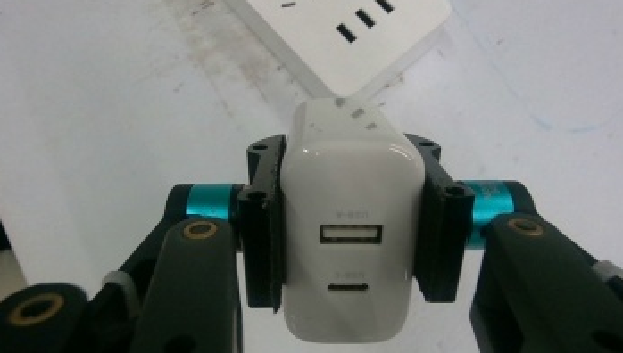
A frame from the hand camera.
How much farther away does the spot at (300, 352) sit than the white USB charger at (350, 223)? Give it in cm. 11.4
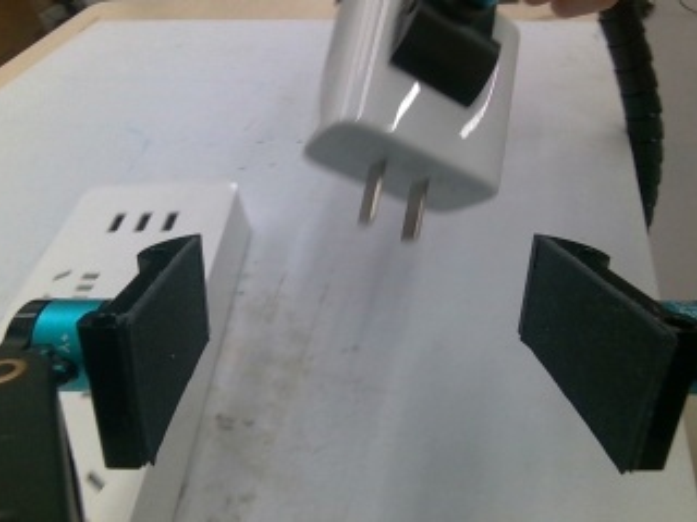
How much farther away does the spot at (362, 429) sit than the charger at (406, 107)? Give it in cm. 7.7
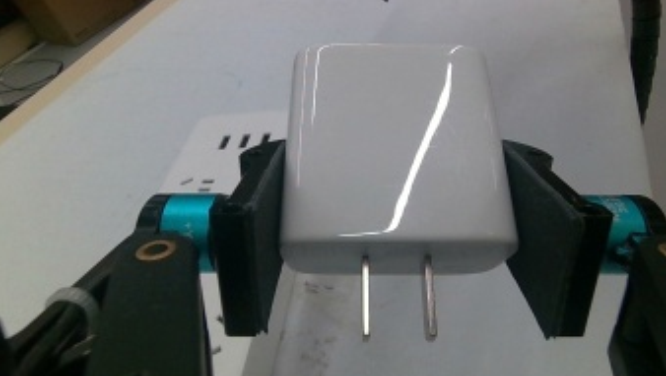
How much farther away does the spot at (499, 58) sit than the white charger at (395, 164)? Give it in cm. 24.7
